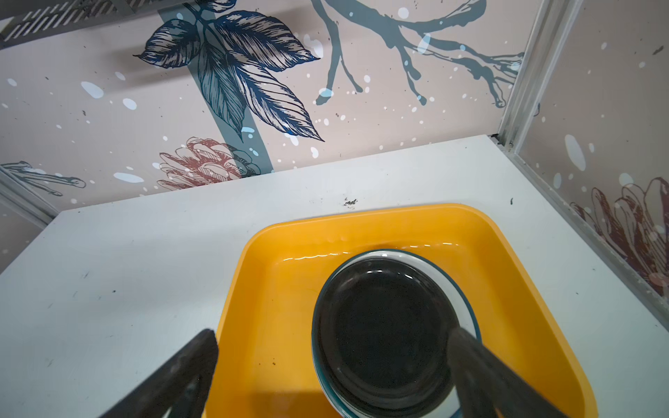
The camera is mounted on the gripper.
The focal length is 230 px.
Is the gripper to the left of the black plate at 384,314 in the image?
yes
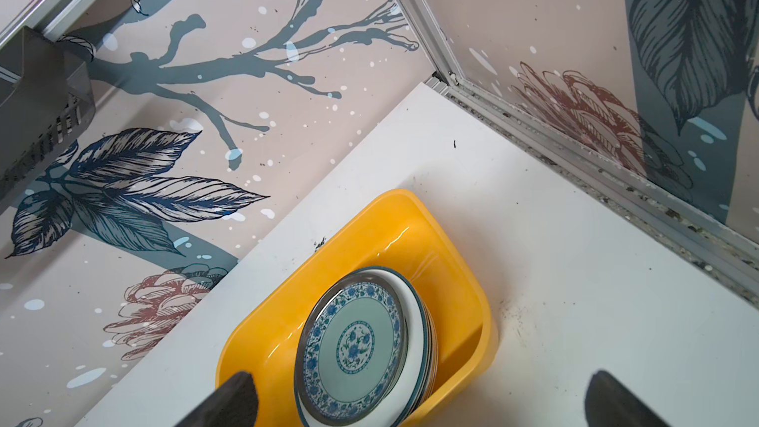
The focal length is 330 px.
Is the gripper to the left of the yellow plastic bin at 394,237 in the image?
no
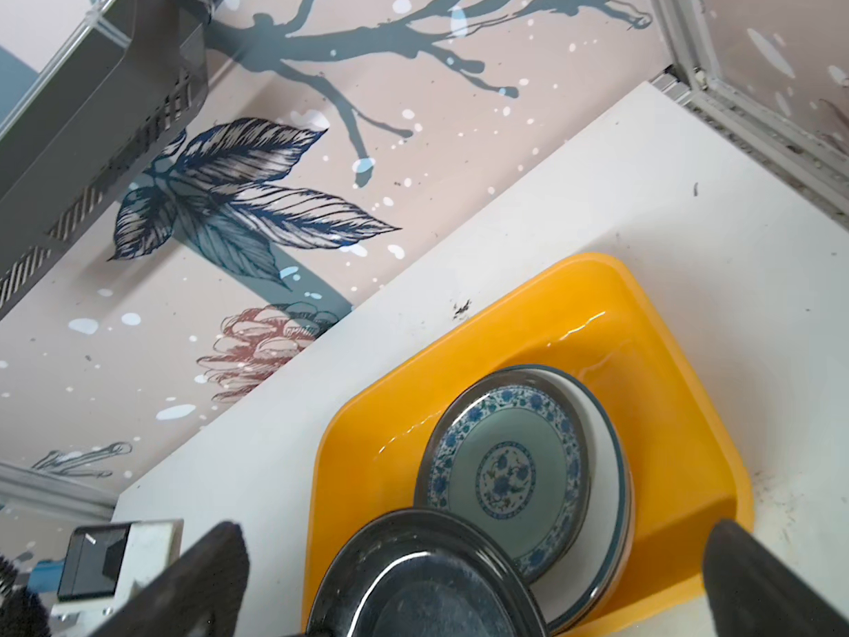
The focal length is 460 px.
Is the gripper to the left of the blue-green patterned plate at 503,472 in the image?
yes
